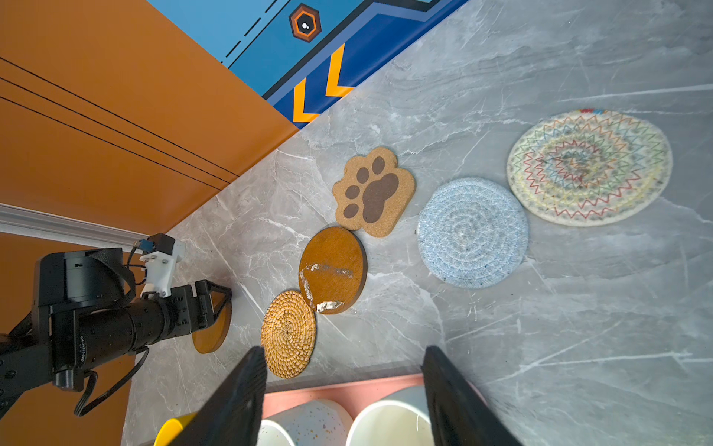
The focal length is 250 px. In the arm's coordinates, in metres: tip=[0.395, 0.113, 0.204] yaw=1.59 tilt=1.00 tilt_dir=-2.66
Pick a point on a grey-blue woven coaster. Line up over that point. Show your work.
Grey-blue woven coaster: pixel (473, 232)
Where the gripper would land: (458, 336)
Gap right in the image ≈ 0.031 m
Gap up in the image ≈ 0.091 m
Image right, in the arm's axes = (cos(yaw), sin(yaw)) = (cos(1.59), sin(1.59)) = (-0.019, 1.000)
Image up, in the arm's axes = (-sin(yaw), cos(yaw)) = (-1.000, -0.019)
Move = gap right · image right + gap up · image up = 0.031 · (-0.019, 1.000) + 0.091 · (-1.000, -0.019) = (-0.092, 0.029) m
New position = tip + move = (0.395, 0.113) + (-0.092, 0.029) = (0.303, 0.142) m
Distance to move = √((-0.092)² + 0.029²) = 0.096 m
Lined up already (within 0.02 m)? 0.096 ≥ 0.02, so no
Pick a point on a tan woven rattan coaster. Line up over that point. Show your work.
Tan woven rattan coaster: pixel (286, 335)
Where the gripper would land: (458, 336)
Gap right in the image ≈ -0.230 m
Gap up in the image ≈ -0.001 m
Image right, in the arm's axes = (cos(yaw), sin(yaw)) = (cos(1.59), sin(1.59)) = (-0.019, 1.000)
Image up, in the arm's axes = (-sin(yaw), cos(yaw)) = (-1.000, -0.019)
Move = gap right · image right + gap up · image up = -0.230 · (-0.019, 1.000) + (-0.001) · (-1.000, -0.019) = (0.005, -0.230) m
New position = tip + move = (0.395, 0.113) + (0.005, -0.230) = (0.400, -0.117) m
Distance to move = √(0.005² + (-0.230)²) = 0.230 m
Lined up already (within 0.02 m)? 0.230 ≥ 0.02, so no
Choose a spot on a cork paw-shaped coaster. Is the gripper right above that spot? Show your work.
Cork paw-shaped coaster: pixel (374, 190)
Where the gripper would land: (458, 336)
Gap right in the image ≈ -0.079 m
Gap up in the image ≈ 0.168 m
Image right, in the arm's axes = (cos(yaw), sin(yaw)) = (cos(1.59), sin(1.59)) = (-0.019, 1.000)
Image up, in the arm's axes = (-sin(yaw), cos(yaw)) = (-1.000, -0.019)
Move = gap right · image right + gap up · image up = -0.079 · (-0.019, 1.000) + 0.168 · (-1.000, -0.019) = (-0.166, -0.082) m
New position = tip + move = (0.395, 0.113) + (-0.166, -0.082) = (0.229, 0.031) m
Distance to move = √((-0.166)² + (-0.082)²) = 0.185 m
Lined up (within 0.02 m)? 0.185 ≥ 0.02, so no
